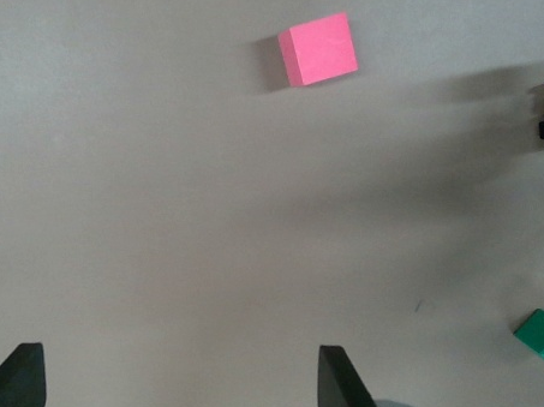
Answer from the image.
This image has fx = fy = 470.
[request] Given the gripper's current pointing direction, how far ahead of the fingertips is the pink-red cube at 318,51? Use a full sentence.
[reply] Along the tool axis, the pink-red cube at 318,51 sits beyond the tool tip by 32.3 cm.
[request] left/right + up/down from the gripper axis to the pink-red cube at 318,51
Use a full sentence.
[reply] To center the pink-red cube at 318,51 on the tool axis, the gripper moves 12.0 cm to the right and 18.1 cm up.
